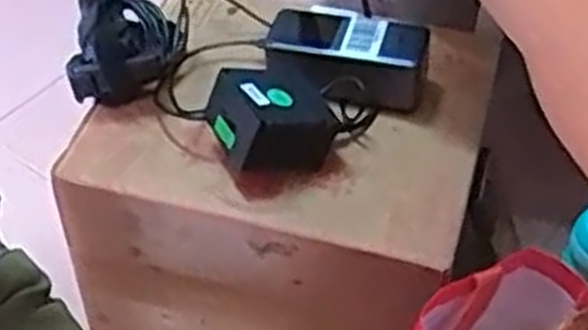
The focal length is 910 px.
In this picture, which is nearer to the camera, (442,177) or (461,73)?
(442,177)

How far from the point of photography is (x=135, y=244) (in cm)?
74.7

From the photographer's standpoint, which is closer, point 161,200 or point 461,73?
point 161,200

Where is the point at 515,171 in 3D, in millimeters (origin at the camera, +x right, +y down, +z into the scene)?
(229, 7, 946)

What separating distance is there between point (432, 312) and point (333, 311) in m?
0.091

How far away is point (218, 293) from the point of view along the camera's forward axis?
0.767 m

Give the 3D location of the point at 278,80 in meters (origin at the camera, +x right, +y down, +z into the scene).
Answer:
(-0.013, -0.068, 0.736)

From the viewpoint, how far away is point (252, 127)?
2.210ft

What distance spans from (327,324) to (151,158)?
0.200 meters

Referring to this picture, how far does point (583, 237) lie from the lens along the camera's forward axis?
716 millimetres

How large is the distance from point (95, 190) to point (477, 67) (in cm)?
35.4

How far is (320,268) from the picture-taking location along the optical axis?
2.294 feet

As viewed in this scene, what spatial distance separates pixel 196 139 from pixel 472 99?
0.839ft

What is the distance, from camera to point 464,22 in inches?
34.87

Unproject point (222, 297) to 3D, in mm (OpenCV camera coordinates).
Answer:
(-61, 112, 769)

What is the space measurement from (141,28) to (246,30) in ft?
0.346

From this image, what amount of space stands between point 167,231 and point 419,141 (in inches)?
8.75

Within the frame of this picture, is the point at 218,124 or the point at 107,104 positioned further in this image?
the point at 107,104

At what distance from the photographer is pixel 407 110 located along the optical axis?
2.564 ft

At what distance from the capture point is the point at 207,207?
0.705 m

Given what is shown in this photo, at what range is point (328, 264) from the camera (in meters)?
0.694
